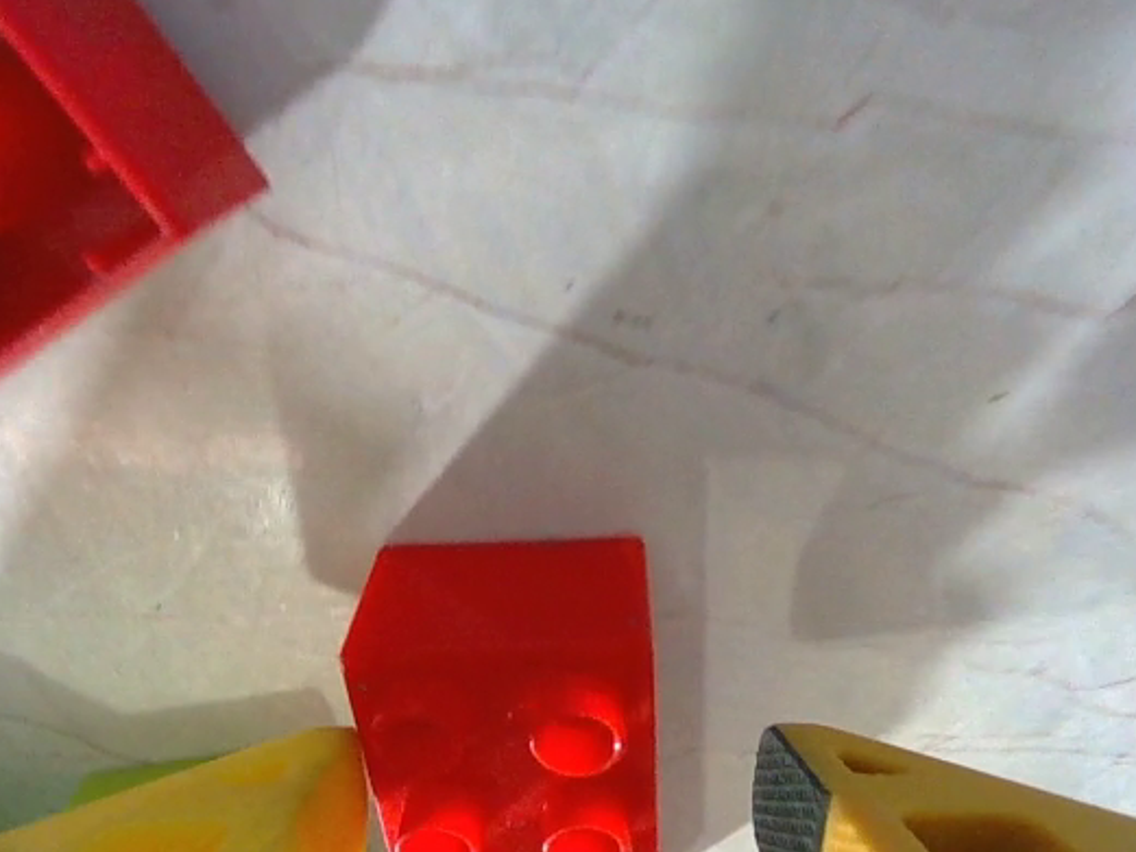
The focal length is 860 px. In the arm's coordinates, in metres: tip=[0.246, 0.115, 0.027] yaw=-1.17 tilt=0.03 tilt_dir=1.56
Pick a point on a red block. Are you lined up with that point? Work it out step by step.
Red block: pixel (498, 659)
Going straight down, the gripper lands at: (561, 772)
Gap right in the image ≈ -0.005 m
Gap up in the image ≈ 0.018 m
Image right, in the arm's axes = (cos(yaw), sin(yaw)) = (cos(-1.17), sin(-1.17)) = (0.390, -0.921)
Image up, in the arm's axes = (-sin(yaw), cos(yaw)) = (0.921, 0.390)
Move = gap right * image right + gap up * image up = -0.005 * (0.390, -0.921) + 0.018 * (0.921, 0.390) = (0.015, 0.012) m
New position = tip + move = (0.246, 0.115) + (0.015, 0.012) = (0.261, 0.127) m
Distance to move = sqrt(0.015^2 + 0.012^2) = 0.019 m
Lined up (within 0.02 m)? 0.019 < 0.02, so yes
